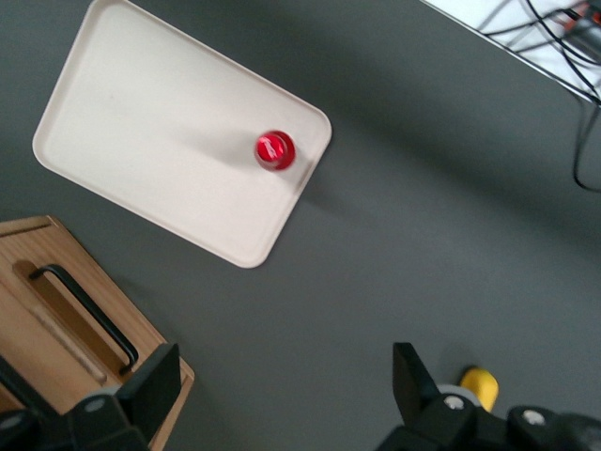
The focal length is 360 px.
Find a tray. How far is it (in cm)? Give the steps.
Pixel: (153, 121)
Endpoints: (62, 71), (298, 195)
Span in pixels = sqrt((298 - 62)^2 + (195 - 71)^2) = 267 px
Real span: about 38.5 cm
Distance = focal length * real span / span in pixels = 360 * 38.5 / 267 = 51.9 cm
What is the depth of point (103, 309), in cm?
50.7
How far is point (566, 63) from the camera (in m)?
0.549
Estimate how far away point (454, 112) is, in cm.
55.2
